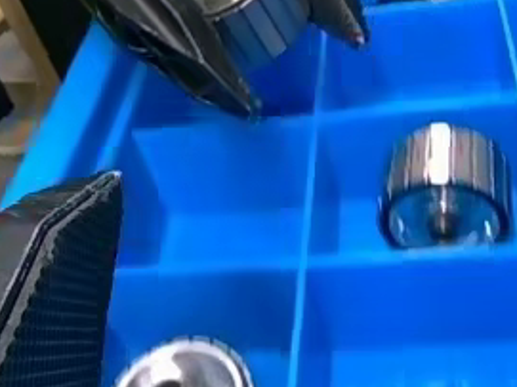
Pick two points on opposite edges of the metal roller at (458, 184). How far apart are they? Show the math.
Actual size ≈ 3.1 cm
Opposite edges: (384, 184), (510, 184)
Size in pixels = 510 - 384 = 126 px
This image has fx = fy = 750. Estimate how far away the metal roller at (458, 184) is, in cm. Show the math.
Distance = focal length * actual size / size in pixels = 750 * 3.1 / 126 = 18.5 cm
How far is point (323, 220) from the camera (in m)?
0.197
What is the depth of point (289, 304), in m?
0.174
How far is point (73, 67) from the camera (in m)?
0.224
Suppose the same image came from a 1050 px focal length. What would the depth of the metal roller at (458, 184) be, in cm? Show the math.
Distance = focal length * actual size / size in pixels = 1050 * 3.1 / 126 = 25.8 cm
